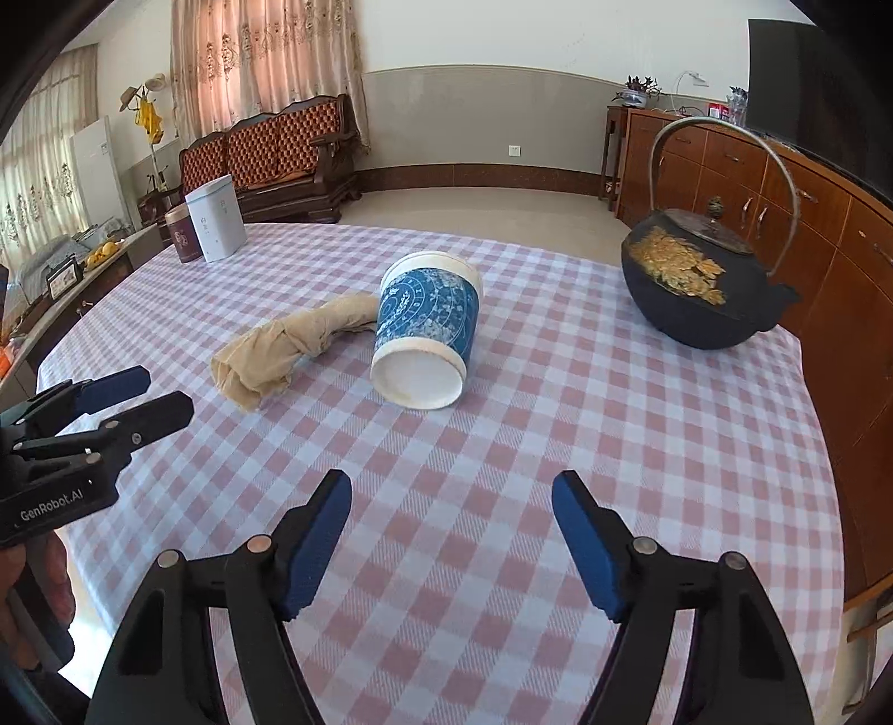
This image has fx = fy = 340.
- For the log: distance between the blue paper cup near (432,293) and the yellow cloth near (252,366)?
a: 4.6 inches
b: 2.7 inches
- a: 4.6 inches
- How long is the blue paper cup near (432,293) from one end to the other?
a: 12.3 inches
b: 2.2 inches
c: 7.0 inches
d: 4.0 inches
- d: 4.0 inches
- Please work out how wide the blue paper cup near (432,293) is.
a: 1.3 inches
b: 3.8 inches
c: 2.2 inches
- c: 2.2 inches
